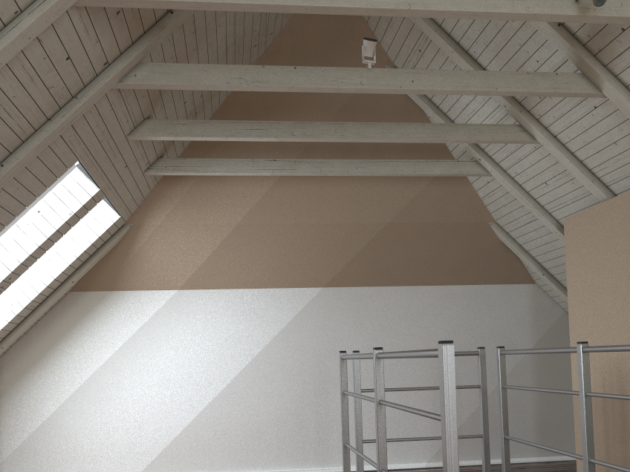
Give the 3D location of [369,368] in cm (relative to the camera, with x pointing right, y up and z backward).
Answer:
(39, -94, -455)

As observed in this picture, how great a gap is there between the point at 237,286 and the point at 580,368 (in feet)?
8.51

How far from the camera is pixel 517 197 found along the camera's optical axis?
4016 millimetres

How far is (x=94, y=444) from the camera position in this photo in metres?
4.22

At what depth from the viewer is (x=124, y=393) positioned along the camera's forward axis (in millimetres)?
4308

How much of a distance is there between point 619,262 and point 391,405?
1.69 meters

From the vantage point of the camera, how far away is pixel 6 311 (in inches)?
152

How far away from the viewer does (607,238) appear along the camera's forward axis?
10.9 ft

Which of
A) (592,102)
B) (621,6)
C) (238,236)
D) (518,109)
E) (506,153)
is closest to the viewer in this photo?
(621,6)

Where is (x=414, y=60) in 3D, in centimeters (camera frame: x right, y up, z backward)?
(56, 97, -382)

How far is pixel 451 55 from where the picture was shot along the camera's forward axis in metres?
3.46

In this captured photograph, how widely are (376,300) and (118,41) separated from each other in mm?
2720

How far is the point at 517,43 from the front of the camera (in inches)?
122

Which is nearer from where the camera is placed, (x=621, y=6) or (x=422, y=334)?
(x=621, y=6)

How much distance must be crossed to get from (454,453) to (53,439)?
345 cm

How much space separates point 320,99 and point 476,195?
1.25 metres

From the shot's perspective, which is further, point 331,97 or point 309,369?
point 309,369

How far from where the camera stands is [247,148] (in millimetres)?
4121

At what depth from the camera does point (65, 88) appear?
2.42 meters

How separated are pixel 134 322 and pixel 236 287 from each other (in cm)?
73

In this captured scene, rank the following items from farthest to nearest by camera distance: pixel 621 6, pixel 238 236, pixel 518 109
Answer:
pixel 238 236 > pixel 518 109 > pixel 621 6

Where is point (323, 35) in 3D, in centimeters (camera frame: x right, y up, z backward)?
(5, 113, -389)

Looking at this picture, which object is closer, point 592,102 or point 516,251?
point 592,102
